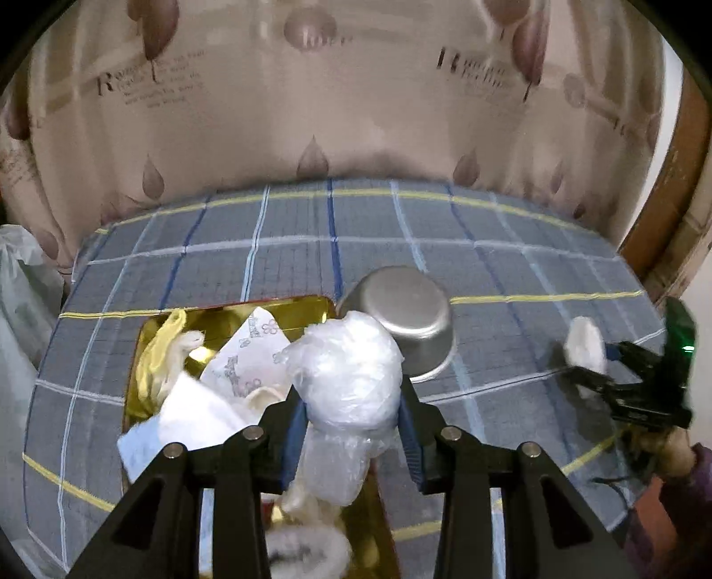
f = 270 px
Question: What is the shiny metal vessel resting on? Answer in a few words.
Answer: The checked tablecloth

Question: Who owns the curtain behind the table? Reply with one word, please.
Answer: Unknown

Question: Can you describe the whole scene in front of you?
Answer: A table with a checked grey-blue cloth stands in front of a beige curtain printed with leaves and lettering. On it are a gold-lined container full of crumpled items and a shiny metal vessel, and my gripper is holding a bunched-up piece of clear plastic. At the right, a hand is by another black gripper, which is near a small white crumpled item.

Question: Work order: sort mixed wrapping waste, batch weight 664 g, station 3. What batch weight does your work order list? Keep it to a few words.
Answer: 664 g

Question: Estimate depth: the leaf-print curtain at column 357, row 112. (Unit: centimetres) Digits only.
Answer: 32.5

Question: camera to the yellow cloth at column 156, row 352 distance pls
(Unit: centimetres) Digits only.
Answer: 15.4

